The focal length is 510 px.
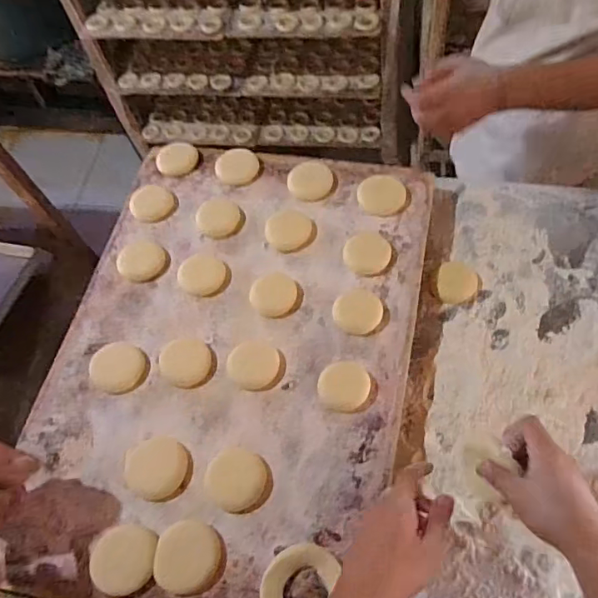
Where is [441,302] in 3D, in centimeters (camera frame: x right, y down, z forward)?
(19.1, 0.6, 67.5)

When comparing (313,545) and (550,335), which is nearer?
(313,545)

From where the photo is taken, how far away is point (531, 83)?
733 mm

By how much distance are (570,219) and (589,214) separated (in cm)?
3.1

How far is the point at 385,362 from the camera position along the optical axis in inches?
23.61

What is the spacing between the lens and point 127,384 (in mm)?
627

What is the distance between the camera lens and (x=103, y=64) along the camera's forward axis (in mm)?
1796

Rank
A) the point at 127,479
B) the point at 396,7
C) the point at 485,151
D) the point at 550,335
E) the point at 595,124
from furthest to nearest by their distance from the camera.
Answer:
the point at 396,7, the point at 485,151, the point at 595,124, the point at 550,335, the point at 127,479

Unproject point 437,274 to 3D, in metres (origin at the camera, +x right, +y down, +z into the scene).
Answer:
(0.190, -0.032, 0.693)

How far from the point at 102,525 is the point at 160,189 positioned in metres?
0.46

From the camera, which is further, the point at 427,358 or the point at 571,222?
the point at 571,222

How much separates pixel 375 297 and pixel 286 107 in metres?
1.46

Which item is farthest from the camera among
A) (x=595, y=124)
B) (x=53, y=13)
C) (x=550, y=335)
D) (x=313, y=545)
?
(x=53, y=13)

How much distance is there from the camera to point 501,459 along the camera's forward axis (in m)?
0.47

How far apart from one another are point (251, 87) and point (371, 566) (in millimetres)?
1619

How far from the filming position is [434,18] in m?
1.36

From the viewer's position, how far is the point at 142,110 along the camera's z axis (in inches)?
79.99

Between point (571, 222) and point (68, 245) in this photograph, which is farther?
point (68, 245)

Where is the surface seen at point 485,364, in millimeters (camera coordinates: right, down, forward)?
(234, 82, 620)

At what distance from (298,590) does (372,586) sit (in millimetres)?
137

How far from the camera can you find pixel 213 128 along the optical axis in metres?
1.95

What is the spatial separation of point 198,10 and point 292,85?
328mm

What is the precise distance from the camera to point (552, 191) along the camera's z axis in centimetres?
74.6
